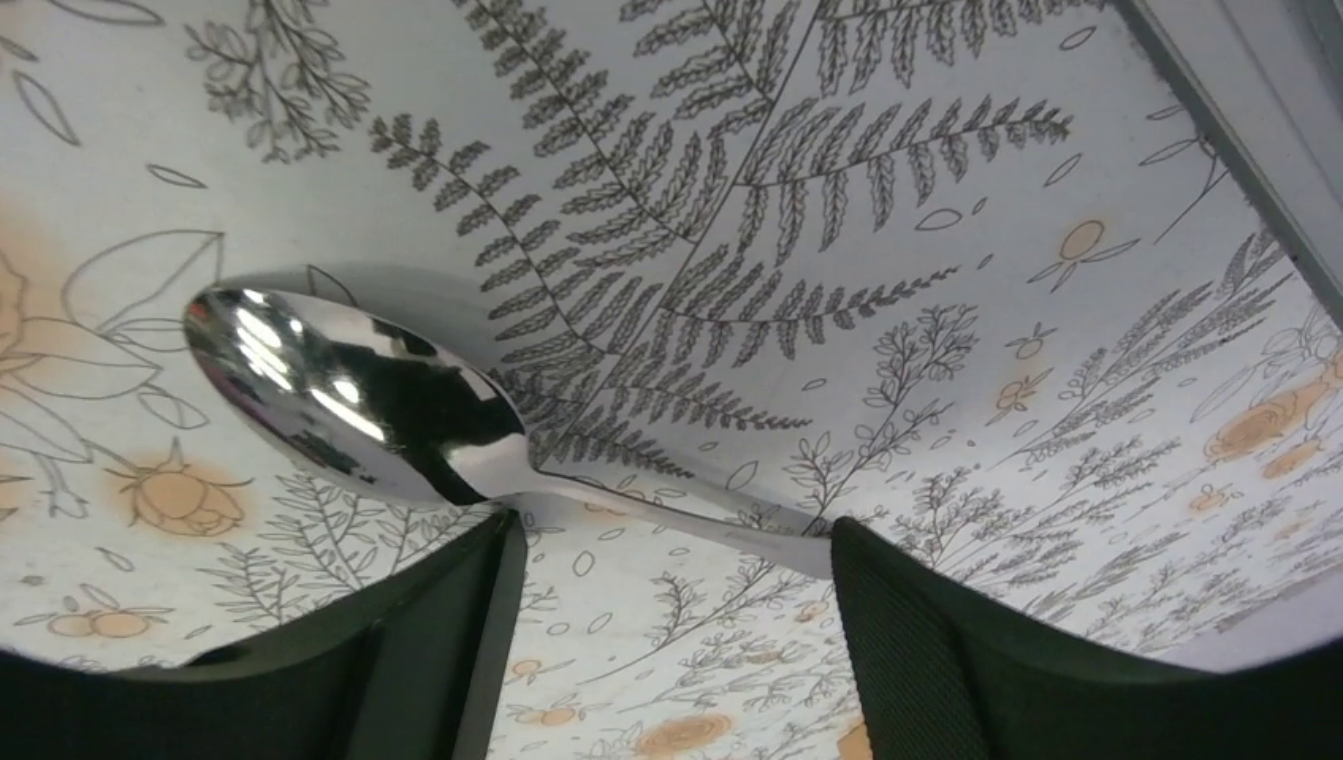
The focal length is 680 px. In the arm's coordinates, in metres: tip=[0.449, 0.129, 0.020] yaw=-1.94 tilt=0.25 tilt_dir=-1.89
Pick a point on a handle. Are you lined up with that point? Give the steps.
Handle: at (798, 553)
Spot straight below the gripper: (664, 472)
Error right in the image ≈ 0.036 m
Error up in the image ≈ -0.042 m
Image right, in the arm's axes = (cos(yaw), sin(yaw)) = (cos(-1.94), sin(-1.94)) = (-0.361, -0.933)
Image up, in the arm's axes = (-sin(yaw), cos(yaw)) = (0.933, -0.361)
Move = error right · image right + error up · image up = 0.036 · (-0.361, -0.933) + (-0.042) · (0.933, -0.361) = (-0.052, -0.018) m
Target = tip + move = (0.449, 0.129) + (-0.052, -0.018) = (0.397, 0.111) m
Length of the move = √((-0.052)² + (-0.018)²) = 0.055 m
Lined up (within 0.02 m)? 0.055 ≥ 0.02, so no
